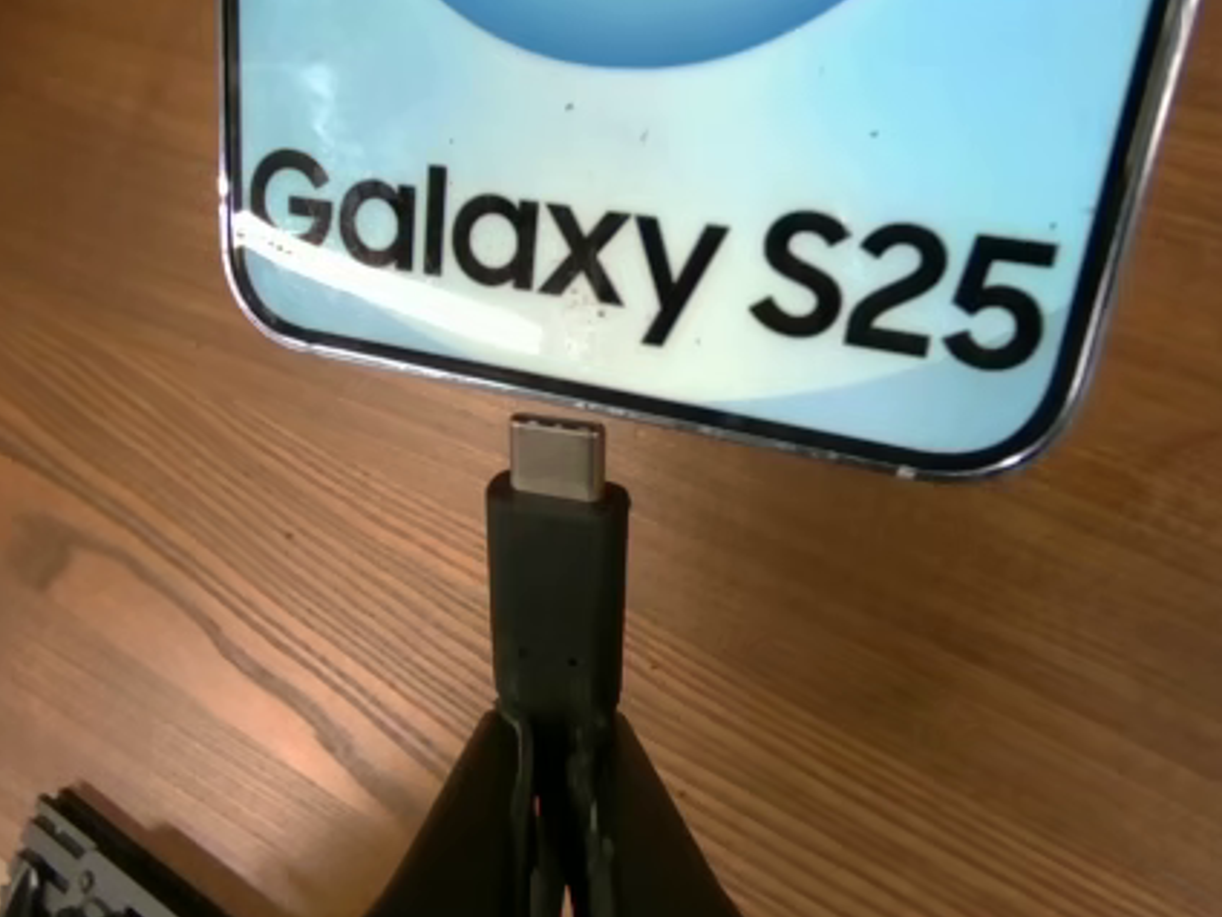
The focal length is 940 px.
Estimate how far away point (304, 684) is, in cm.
46.7
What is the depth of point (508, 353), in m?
0.077
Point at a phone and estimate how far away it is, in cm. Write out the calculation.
Position in the image: (690, 157)
Edges: (223, 185), (1142, 185)
Span in pixels = 1142 − 223 = 919 px
Real span ≈ 7.1 cm
Depth = focal length × real span / span in pixels = 940 × 7.1 / 919 = 7.3 cm
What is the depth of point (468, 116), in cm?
7.3
